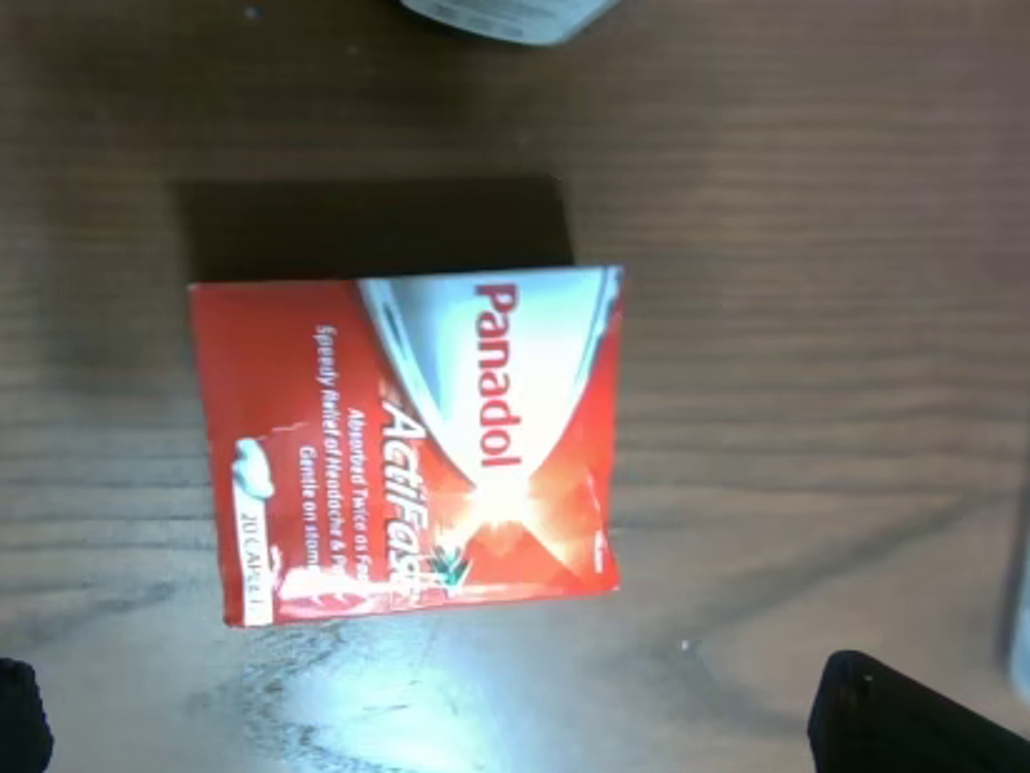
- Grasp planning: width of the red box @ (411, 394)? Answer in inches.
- 3.2 inches
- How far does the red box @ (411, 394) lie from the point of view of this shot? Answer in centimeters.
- 16.2 centimeters
